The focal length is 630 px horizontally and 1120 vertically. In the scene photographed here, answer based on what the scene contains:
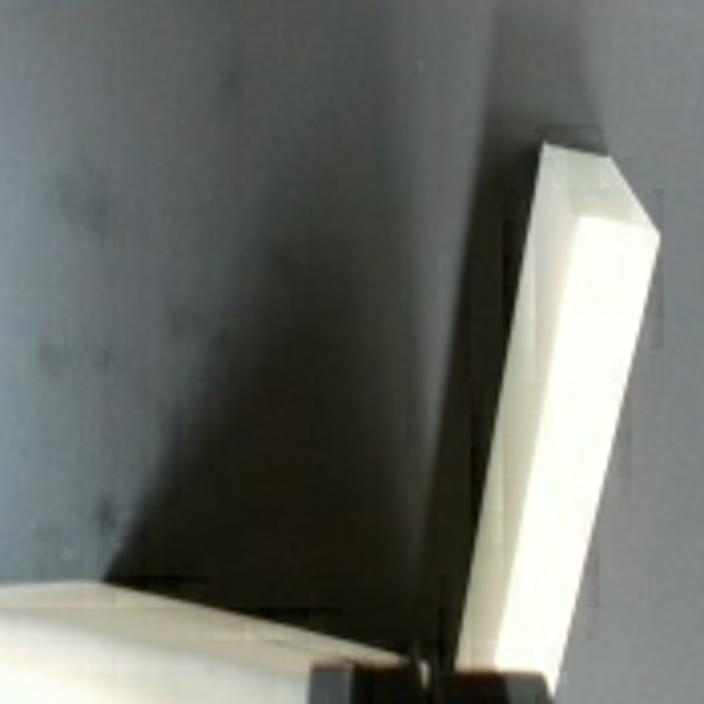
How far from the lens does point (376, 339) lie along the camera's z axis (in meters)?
0.191

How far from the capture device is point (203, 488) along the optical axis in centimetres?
20.3

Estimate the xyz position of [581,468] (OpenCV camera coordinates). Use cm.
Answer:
(6.2, 1.8, 16.8)

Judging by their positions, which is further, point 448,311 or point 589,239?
point 448,311

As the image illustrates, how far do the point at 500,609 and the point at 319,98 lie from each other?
0.322 ft

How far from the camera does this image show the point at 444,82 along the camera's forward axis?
17.1 cm

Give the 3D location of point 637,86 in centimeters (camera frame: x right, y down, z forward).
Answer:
(7.9, -4.1, 17.4)

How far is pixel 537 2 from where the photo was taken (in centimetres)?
16.6

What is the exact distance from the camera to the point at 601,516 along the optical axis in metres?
0.215

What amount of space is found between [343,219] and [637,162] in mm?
85

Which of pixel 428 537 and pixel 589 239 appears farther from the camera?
pixel 428 537

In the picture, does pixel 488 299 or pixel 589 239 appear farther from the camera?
pixel 488 299

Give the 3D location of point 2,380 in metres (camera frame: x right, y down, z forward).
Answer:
(-0.101, 0.005, 0.188)

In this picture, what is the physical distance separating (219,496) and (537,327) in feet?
0.337

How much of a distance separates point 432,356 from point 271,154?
59 mm

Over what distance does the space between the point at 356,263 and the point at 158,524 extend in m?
0.080

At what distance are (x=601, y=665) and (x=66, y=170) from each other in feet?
0.666

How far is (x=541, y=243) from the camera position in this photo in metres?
0.174

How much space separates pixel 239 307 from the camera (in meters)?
0.186

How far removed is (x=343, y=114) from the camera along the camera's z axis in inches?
6.76

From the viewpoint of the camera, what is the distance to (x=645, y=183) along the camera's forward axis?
18.2cm
